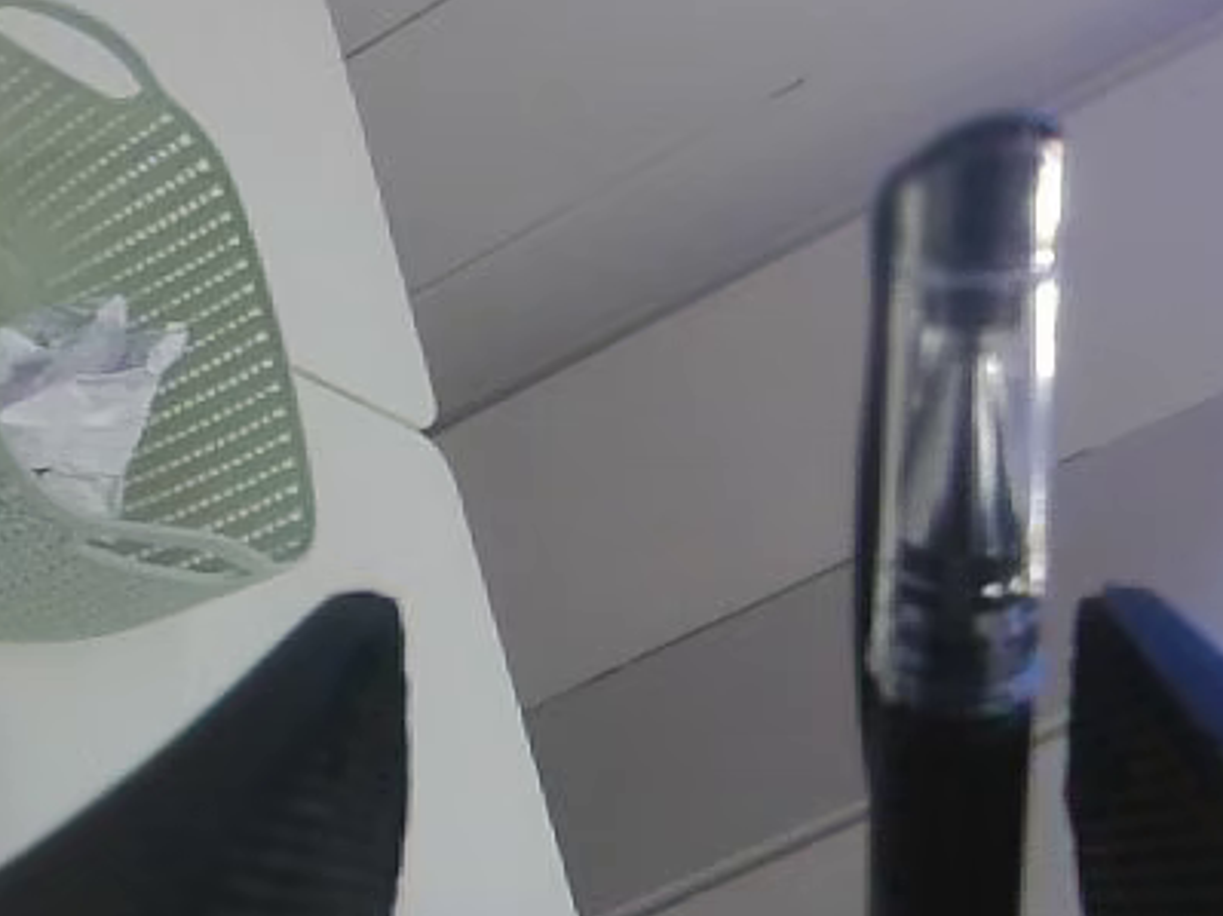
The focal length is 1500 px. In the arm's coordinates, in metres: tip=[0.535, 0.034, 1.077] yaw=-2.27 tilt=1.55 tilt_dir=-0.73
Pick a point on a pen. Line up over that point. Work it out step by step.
Pen: pixel (960, 540)
Where the gripper would land: left of the picture
Gap right in the picture ≈ -0.020 m, after correcting for the viewing angle (in raw pixels, the point is right of the landing spot)
Gap up in the picture ≈ -0.022 m
Picture right, in the arm's axes = (cos(yaw), sin(yaw)) = (cos(-2.27), sin(-2.27)) = (-0.644, -0.765)
Picture up, in the arm's axes = (-sin(yaw), cos(yaw)) = (0.765, -0.644)
Move = gap right * picture right + gap up * picture up = -0.020 * (-0.644, -0.765) + (-0.022) * (0.765, -0.644) = (-0.004, 0.029) m
New position = tip + move = (0.535, 0.034) + (-0.004, 0.029) = (0.531, 0.063) m
Length of the move = sqrt((-0.004)^2 + 0.029^2) = 0.029 m
Already lined up (within 0.02 m)? 0.029 >= 0.02, so no
